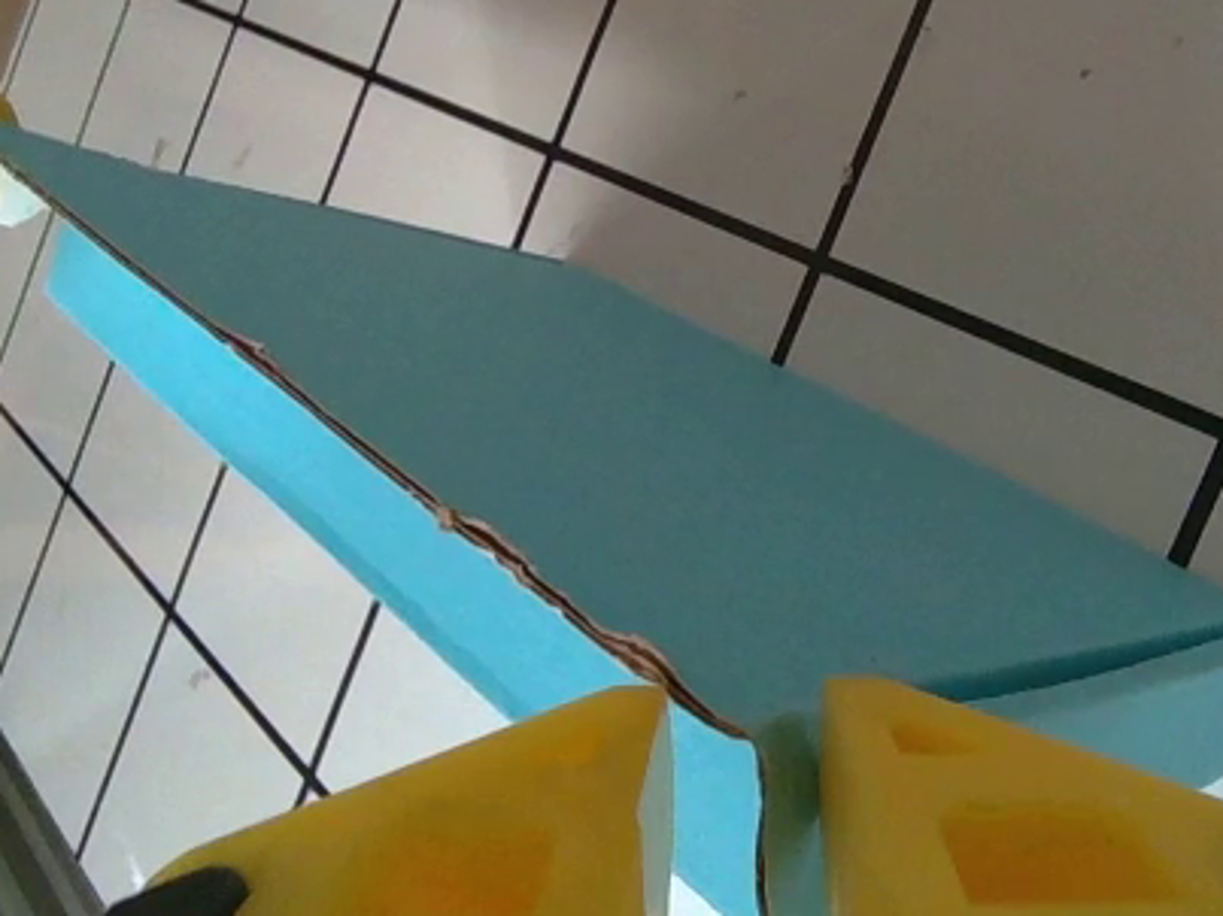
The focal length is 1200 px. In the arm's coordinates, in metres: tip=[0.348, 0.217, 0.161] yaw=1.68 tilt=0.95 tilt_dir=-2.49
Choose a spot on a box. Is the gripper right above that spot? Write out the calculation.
Box: pixel (657, 444)
Spot straight below the gripper: (748, 745)
Gap right in the image: about -0.053 m
Gap up in the image: about 0.038 m
Image right, in the arm's axes = (cos(yaw), sin(yaw)) = (cos(1.68), sin(1.68)) = (-0.109, 0.994)
Image up, in the arm's axes = (-sin(yaw), cos(yaw)) = (-0.994, -0.109)
Move = gap right * image right + gap up * image up = -0.053 * (-0.109, 0.994) + 0.038 * (-0.994, -0.109) = (-0.032, -0.057) m
New position = tip + move = (0.348, 0.217) + (-0.032, -0.057) = (0.316, 0.160) m
Distance to move = sqrt((-0.032)^2 + (-0.057)^2) = 0.065 m
Lined up (within 0.02 m)? 0.065 >= 0.02, so no
